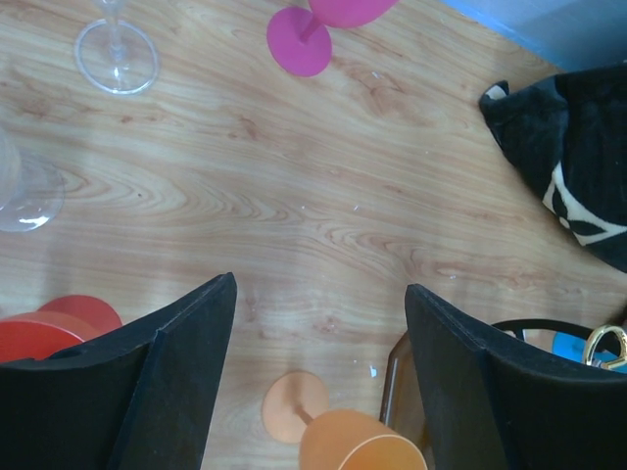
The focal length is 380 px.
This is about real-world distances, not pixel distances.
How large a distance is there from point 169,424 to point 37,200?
31.3 cm

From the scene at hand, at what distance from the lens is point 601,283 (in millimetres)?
620

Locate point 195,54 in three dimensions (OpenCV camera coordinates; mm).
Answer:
(-121, -180, 370)

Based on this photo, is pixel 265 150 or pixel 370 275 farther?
pixel 370 275

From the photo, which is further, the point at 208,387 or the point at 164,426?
the point at 208,387

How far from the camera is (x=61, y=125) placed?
32.5 centimetres

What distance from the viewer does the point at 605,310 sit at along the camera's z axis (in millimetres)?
625

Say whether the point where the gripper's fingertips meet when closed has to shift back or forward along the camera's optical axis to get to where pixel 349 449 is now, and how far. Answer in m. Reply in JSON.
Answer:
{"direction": "forward", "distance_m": 0.100}

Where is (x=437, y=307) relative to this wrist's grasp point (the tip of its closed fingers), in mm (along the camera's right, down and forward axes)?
(35, 2, -38)

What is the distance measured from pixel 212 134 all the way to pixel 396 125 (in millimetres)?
220

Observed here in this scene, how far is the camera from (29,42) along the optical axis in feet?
1.04

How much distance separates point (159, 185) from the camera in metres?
0.36

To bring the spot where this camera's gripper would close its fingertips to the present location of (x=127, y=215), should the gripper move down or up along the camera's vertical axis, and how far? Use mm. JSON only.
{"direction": "up", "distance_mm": 39}

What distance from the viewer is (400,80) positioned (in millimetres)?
468

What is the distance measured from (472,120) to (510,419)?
51.7 centimetres

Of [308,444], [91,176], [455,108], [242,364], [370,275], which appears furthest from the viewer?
[455,108]

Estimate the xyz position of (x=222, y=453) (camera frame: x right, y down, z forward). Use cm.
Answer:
(-9.5, 21.3, 37.4)

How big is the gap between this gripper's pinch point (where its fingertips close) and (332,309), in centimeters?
28.3

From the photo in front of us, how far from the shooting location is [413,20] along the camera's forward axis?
1.566ft

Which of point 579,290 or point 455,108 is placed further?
point 579,290

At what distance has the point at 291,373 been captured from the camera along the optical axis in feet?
1.33

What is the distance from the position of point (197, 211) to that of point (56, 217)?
117mm

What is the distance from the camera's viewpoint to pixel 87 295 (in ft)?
1.09

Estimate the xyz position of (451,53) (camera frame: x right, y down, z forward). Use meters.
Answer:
(0.174, -0.245, 0.501)

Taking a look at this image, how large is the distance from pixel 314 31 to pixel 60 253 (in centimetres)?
33.8

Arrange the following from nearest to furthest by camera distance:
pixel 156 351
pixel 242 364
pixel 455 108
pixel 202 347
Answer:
pixel 156 351, pixel 202 347, pixel 242 364, pixel 455 108

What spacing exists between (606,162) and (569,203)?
6.4cm
